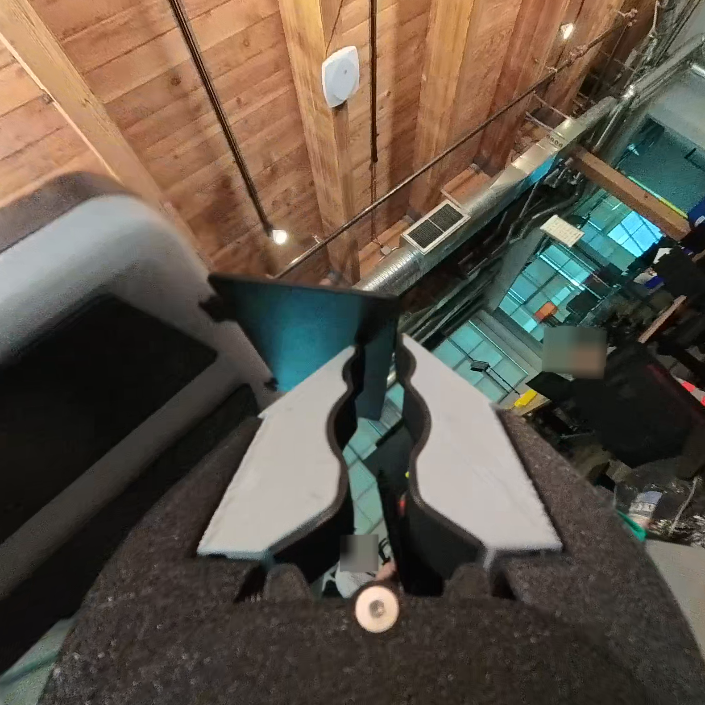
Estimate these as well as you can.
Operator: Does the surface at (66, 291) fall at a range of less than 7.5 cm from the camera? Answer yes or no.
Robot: No
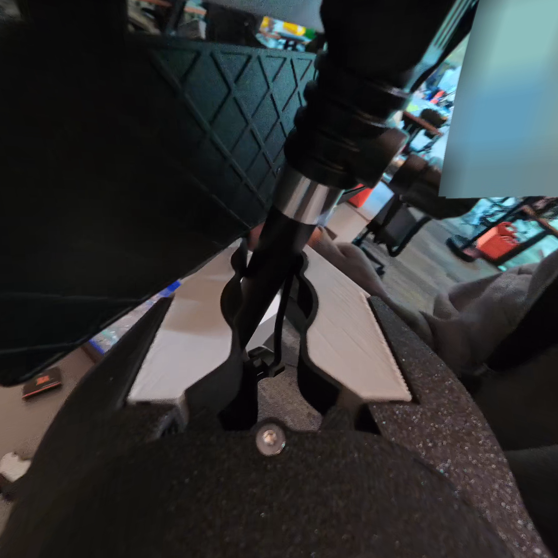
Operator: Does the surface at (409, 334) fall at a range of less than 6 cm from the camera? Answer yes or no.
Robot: No
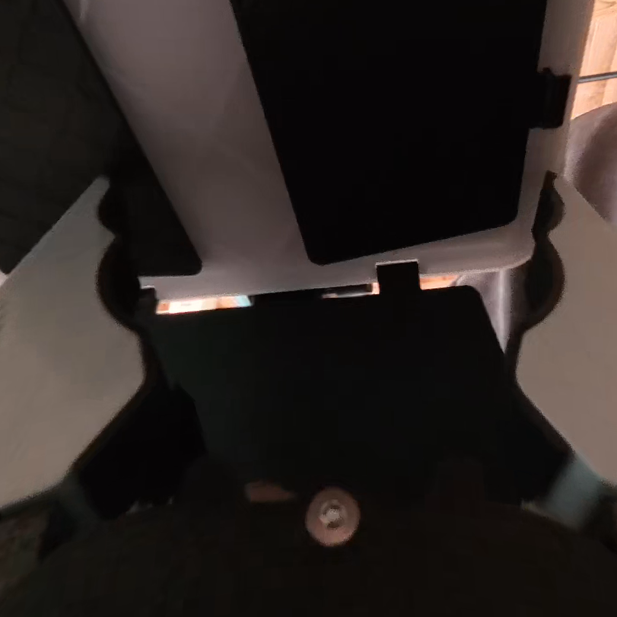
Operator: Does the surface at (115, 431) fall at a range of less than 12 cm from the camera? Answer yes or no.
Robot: Yes
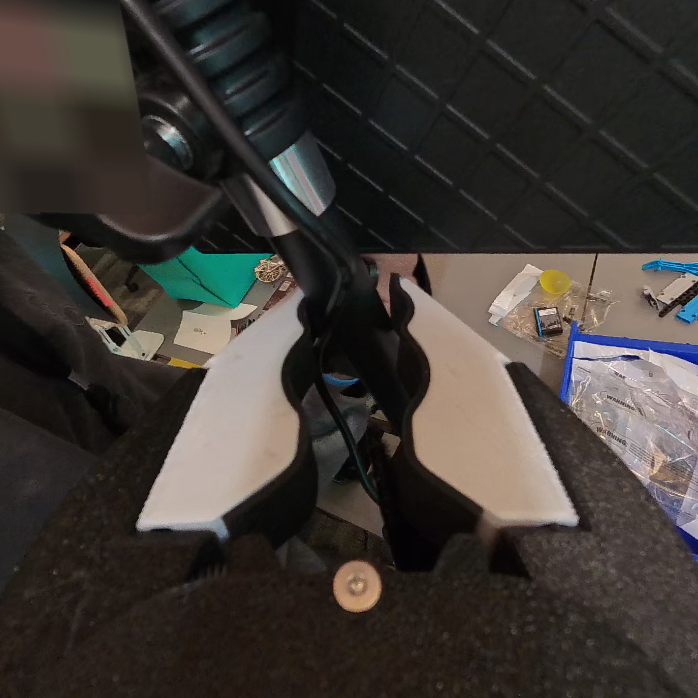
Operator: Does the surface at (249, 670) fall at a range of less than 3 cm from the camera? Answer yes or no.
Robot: No
